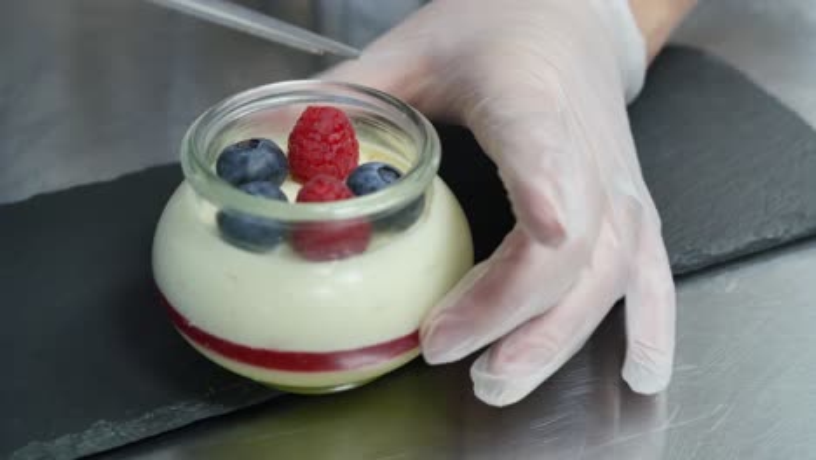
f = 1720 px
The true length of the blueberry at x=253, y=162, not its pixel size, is 1.8cm.
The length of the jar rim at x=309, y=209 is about 6.5cm.
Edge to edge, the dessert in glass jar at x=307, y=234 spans 8.0cm.
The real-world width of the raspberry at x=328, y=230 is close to 2.0cm.
